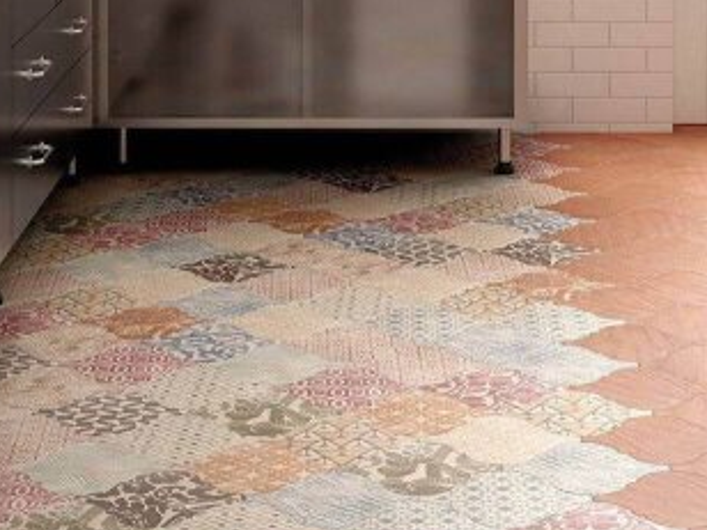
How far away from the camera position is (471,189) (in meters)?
5.82

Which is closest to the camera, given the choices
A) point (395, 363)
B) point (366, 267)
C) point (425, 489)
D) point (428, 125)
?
point (425, 489)

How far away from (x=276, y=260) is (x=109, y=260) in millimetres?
397

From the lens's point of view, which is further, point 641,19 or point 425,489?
point 641,19

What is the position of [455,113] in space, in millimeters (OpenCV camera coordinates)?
(284, -421, 5898)

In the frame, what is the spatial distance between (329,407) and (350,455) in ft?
0.89

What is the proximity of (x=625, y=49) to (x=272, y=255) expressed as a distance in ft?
6.37

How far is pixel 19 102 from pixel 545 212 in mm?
1531

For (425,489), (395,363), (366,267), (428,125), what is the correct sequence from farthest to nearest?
(428,125), (366,267), (395,363), (425,489)

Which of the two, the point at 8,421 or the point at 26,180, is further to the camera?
the point at 26,180

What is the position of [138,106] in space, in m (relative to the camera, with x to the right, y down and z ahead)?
(-0.60, -0.44, 5.94)

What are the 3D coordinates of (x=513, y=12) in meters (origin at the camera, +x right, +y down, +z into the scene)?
(0.44, -0.70, 5.83)

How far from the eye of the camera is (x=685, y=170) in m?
6.09

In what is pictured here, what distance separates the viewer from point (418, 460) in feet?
12.1

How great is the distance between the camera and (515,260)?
5.06 meters

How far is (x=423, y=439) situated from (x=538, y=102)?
303cm

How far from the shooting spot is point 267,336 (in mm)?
4429

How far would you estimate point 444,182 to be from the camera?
590cm

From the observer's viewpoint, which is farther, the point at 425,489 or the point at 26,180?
the point at 26,180

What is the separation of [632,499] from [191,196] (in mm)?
2508

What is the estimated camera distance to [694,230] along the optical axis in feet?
17.6

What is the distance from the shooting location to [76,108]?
5.58 meters

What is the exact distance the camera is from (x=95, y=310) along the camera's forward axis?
15.2 feet
